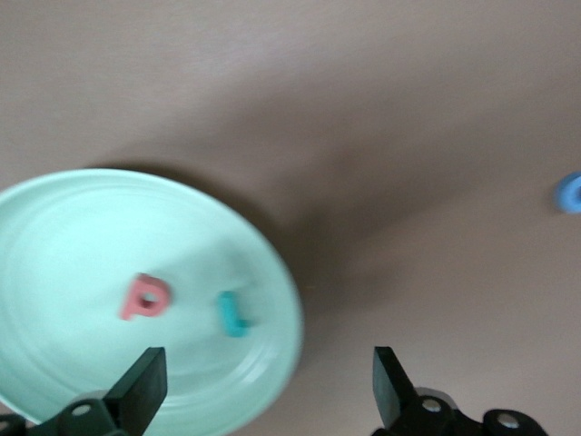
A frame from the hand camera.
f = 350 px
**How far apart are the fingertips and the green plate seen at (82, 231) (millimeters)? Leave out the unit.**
132

